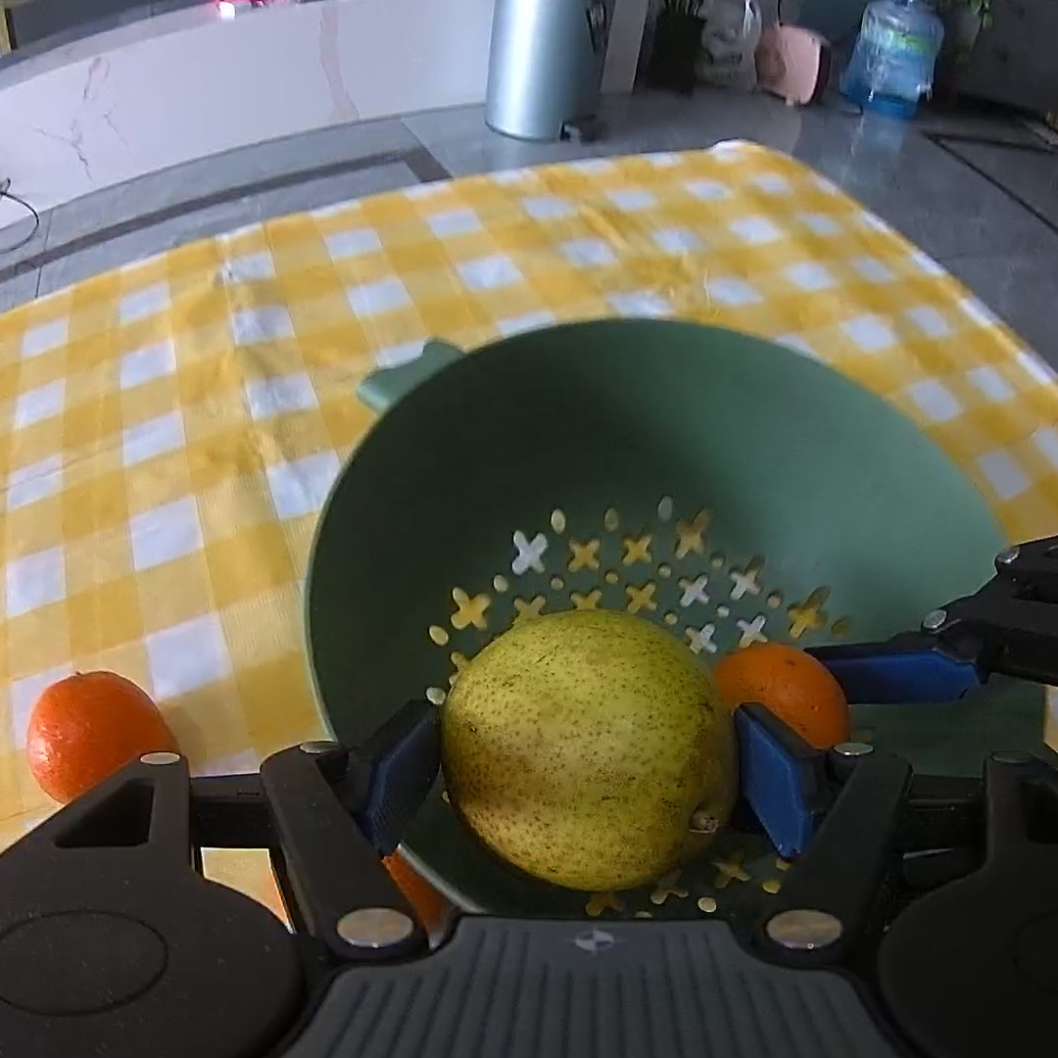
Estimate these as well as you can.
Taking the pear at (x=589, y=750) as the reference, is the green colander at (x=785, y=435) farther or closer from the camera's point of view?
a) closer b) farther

b

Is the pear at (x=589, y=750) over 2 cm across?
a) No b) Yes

b

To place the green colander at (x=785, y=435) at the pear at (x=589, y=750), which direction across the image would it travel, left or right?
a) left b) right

a

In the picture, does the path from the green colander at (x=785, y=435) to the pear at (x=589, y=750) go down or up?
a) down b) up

a

